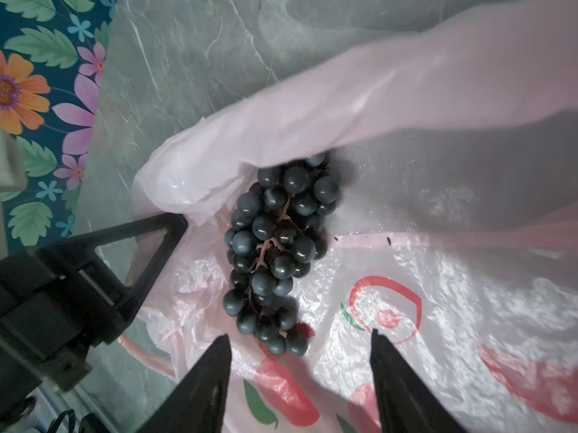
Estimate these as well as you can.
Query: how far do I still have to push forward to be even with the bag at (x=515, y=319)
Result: Approximately 44 mm.
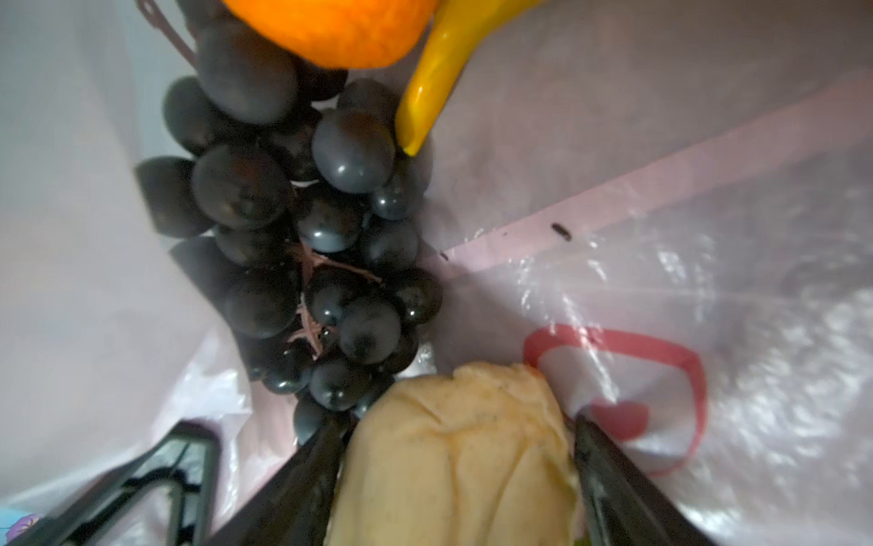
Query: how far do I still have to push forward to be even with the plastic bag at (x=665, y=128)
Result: Approximately 6 mm.
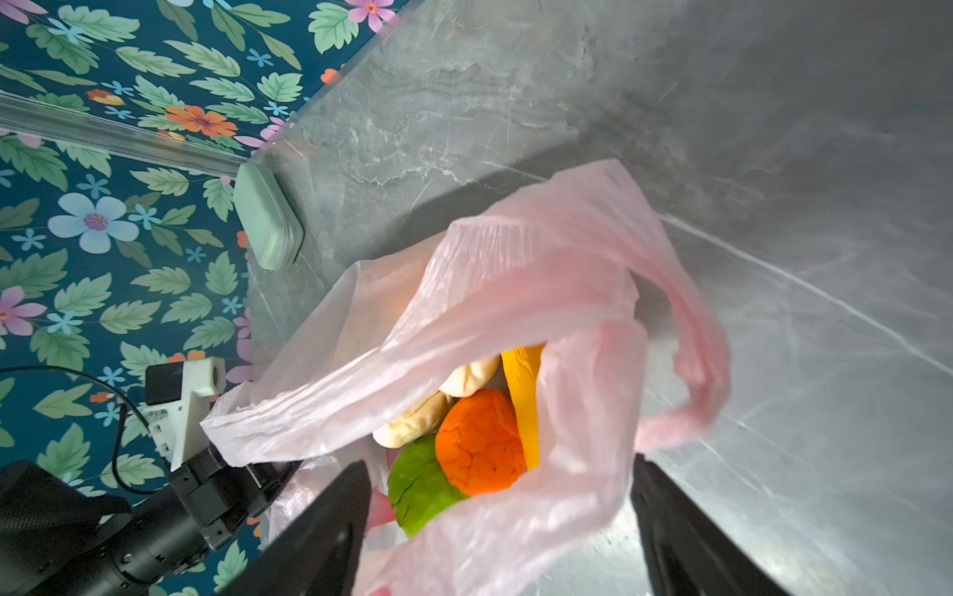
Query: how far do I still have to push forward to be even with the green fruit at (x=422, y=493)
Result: Approximately 95 mm.
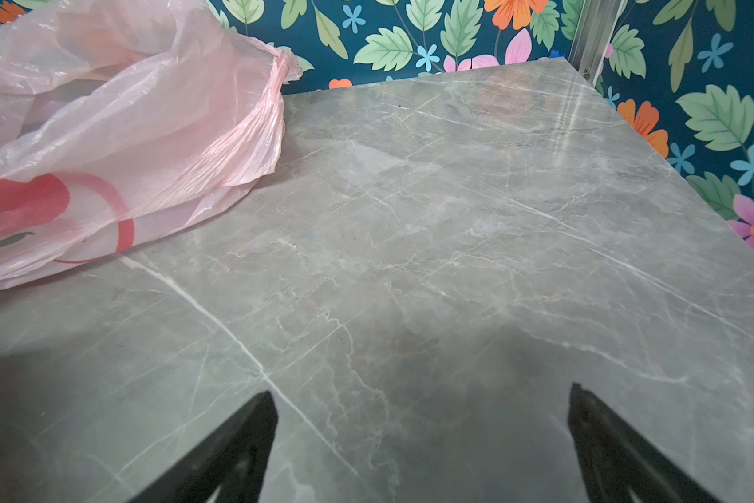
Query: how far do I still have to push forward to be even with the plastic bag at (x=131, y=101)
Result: Approximately 134 mm.
